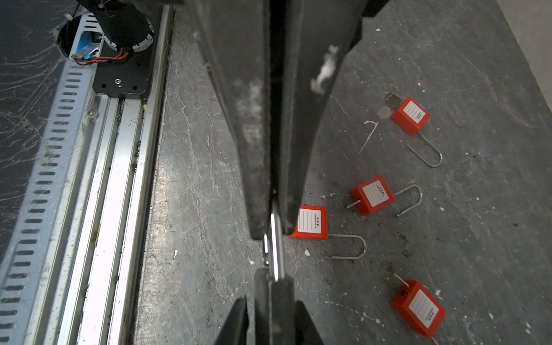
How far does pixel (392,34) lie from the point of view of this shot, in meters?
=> 0.46
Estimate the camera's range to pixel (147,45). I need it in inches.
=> 13
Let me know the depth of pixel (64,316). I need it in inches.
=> 9
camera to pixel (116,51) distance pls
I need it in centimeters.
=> 33
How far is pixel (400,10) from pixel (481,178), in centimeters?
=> 35
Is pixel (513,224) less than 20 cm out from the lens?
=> No.
